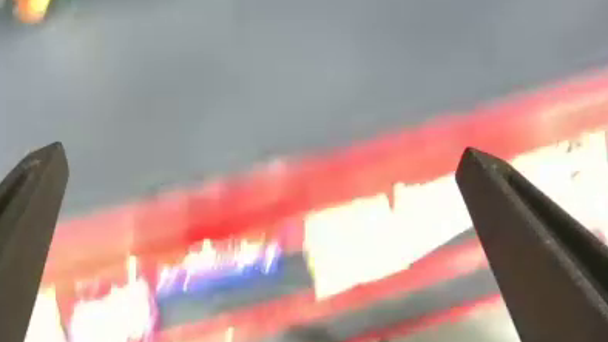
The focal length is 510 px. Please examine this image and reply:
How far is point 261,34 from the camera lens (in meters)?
0.282

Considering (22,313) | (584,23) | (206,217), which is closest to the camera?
(22,313)

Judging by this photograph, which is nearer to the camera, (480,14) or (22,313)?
(22,313)

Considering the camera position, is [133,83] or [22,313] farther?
[133,83]

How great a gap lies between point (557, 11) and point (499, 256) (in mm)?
226

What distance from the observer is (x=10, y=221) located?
0.088m

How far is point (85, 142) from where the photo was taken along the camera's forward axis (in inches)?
9.84

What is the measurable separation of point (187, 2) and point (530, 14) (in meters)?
0.188

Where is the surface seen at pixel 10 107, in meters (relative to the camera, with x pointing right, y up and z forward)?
(-0.160, 0.035, 0.257)

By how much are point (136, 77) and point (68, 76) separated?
0.039 m

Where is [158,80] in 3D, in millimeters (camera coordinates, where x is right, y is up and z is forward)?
(-79, 49, 267)

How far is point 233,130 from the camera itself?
0.257m

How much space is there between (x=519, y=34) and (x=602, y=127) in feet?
0.216

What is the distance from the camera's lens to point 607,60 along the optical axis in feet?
0.931

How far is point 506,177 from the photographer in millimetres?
122

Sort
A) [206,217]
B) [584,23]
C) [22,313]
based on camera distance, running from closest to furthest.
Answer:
[22,313] < [206,217] < [584,23]

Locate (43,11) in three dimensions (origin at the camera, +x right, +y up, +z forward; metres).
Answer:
(-0.153, 0.095, 0.282)

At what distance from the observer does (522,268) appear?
108 millimetres

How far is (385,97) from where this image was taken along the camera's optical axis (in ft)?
0.883

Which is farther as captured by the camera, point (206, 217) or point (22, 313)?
point (206, 217)

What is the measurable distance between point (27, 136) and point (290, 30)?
0.154 metres

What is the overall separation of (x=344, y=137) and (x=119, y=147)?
0.114m

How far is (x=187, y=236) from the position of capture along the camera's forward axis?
0.801 feet
